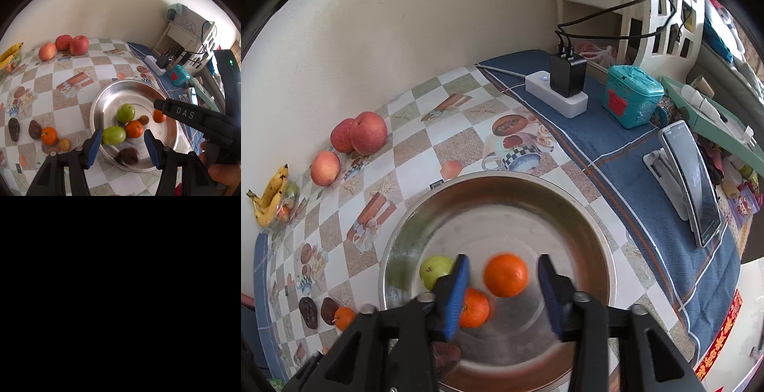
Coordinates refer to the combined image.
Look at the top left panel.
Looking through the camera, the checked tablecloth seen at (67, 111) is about 7.0 inches away.
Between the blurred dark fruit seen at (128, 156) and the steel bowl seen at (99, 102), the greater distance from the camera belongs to the steel bowl.
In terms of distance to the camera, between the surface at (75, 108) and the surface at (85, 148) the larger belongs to the surface at (75, 108).
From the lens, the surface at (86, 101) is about 8.0 inches away.
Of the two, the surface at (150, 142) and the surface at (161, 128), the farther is the surface at (161, 128).
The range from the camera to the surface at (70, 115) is 7.0 inches.
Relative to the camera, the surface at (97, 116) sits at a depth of 7.0 inches.
